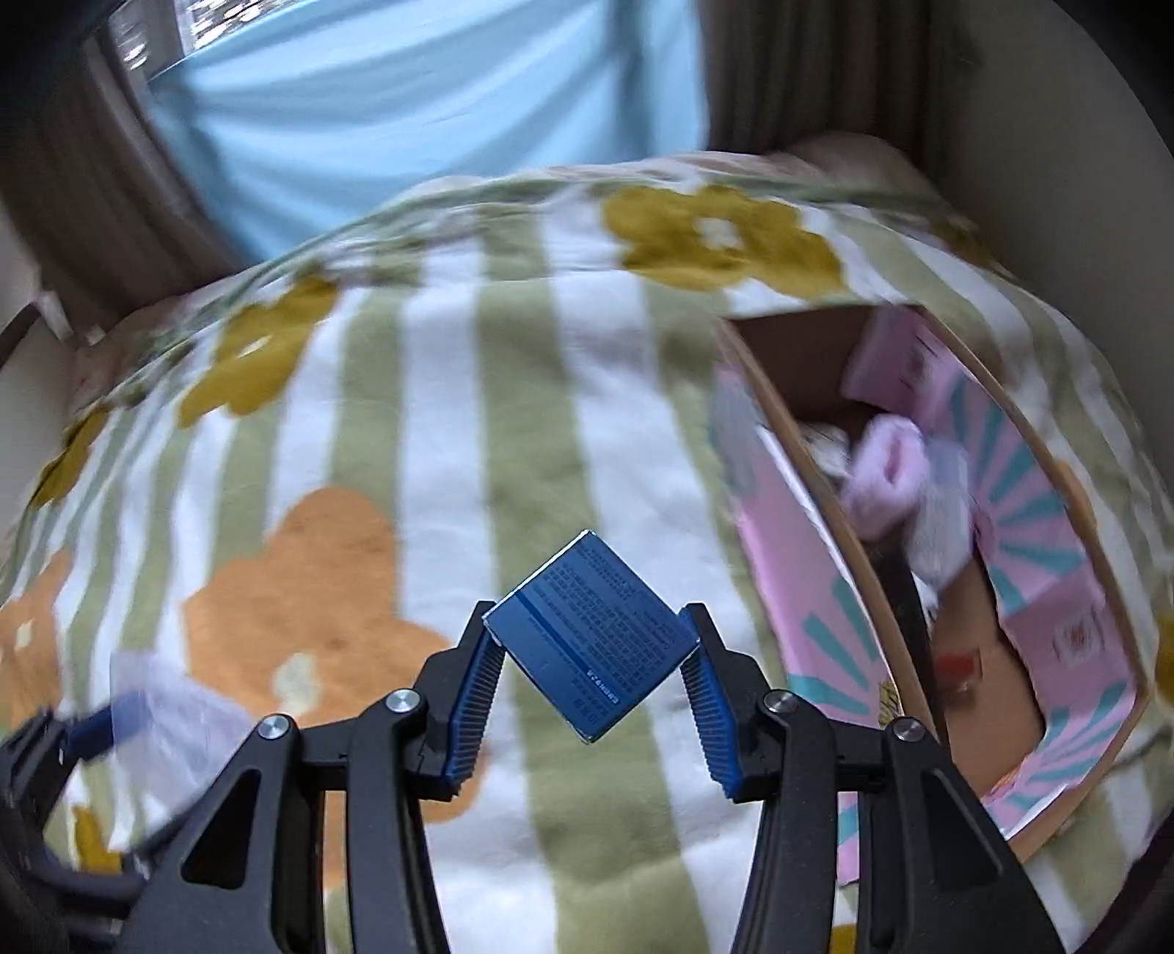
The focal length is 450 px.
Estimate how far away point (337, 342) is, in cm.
37.2
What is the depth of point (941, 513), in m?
0.21
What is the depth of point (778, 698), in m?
0.08
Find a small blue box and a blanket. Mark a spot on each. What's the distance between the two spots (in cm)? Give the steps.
Small blue box: at (593, 637), depth ≈ 9.6 cm
Blanket: at (478, 372), depth ≈ 34.4 cm
Offset across the image ≈ 15.7 cm
Depth offset = 34.4 − 9.6 = 24.8 cm
Distance = √(offset across the image² + depth offset²) = √(15.7² + 24.8²) = 29.4 cm
